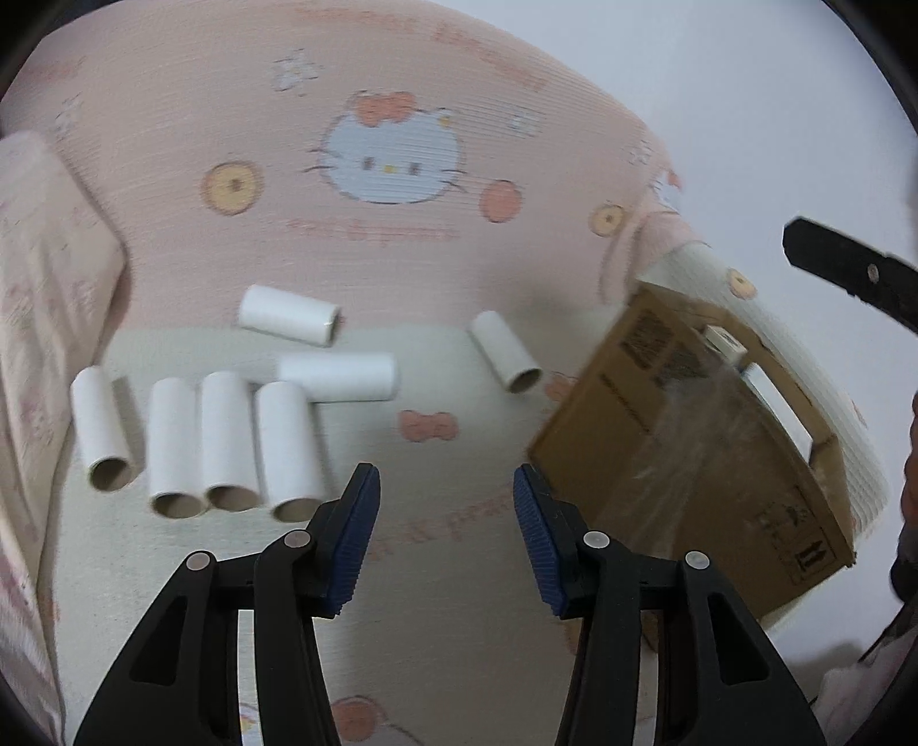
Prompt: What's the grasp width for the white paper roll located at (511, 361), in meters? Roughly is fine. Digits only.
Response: 0.04

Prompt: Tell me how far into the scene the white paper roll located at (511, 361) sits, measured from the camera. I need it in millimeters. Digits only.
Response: 388

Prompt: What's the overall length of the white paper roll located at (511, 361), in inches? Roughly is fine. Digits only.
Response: 4

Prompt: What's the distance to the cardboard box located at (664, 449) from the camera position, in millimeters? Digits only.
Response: 205

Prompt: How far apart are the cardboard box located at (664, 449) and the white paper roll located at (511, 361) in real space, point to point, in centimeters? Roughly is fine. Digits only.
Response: 21

